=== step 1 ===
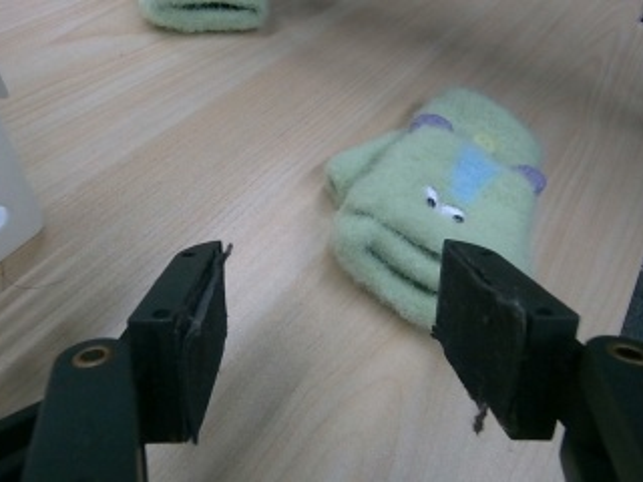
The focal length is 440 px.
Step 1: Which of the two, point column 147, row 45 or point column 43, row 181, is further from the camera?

Point column 147, row 45.

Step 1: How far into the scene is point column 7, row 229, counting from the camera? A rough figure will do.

About 5 in.

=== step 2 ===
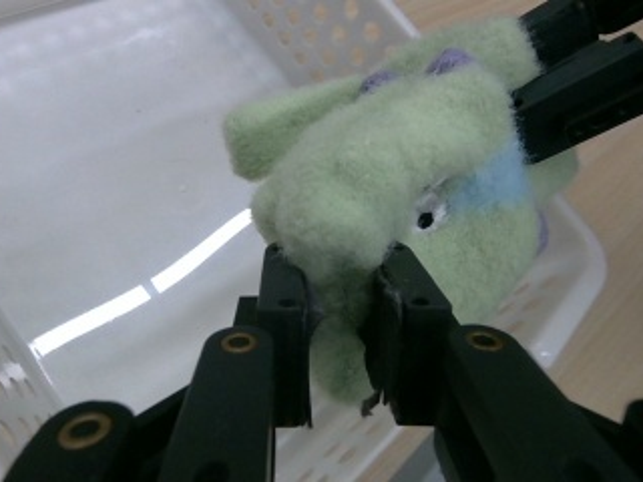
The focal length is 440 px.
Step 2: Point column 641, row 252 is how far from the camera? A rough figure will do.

About 12 in.

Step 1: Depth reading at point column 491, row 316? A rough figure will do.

About 3 in.

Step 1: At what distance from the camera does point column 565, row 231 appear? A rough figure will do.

About 8 in.

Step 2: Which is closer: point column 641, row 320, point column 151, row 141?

Point column 151, row 141.

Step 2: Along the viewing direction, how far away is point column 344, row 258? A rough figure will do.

About 3 in.

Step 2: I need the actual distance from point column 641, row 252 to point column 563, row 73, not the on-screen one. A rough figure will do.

About 10 in.

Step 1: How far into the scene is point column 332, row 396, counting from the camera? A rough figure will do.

About 5 in.

